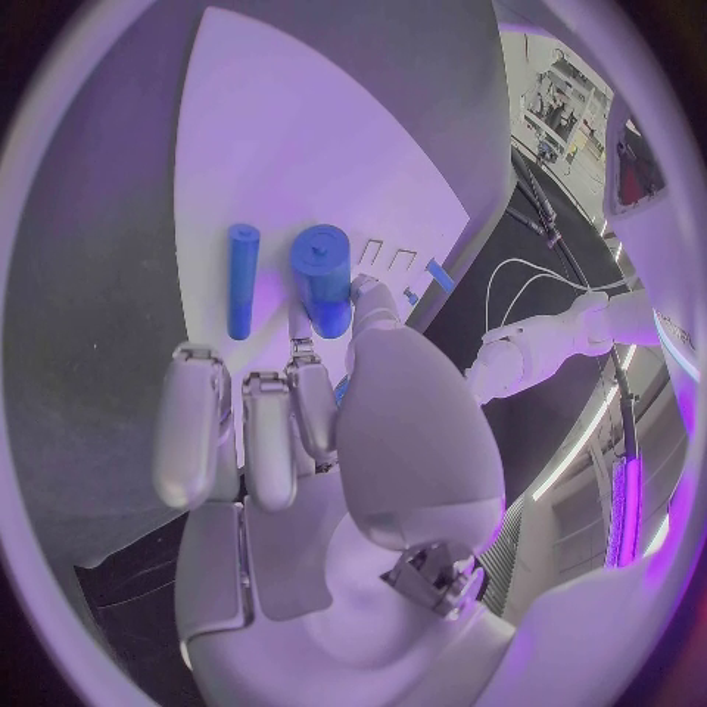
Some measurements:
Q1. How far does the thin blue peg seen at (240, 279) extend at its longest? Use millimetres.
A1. 49 millimetres

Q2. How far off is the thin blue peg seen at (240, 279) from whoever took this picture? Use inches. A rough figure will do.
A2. 3 inches

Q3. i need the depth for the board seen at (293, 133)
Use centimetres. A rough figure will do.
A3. 6 centimetres

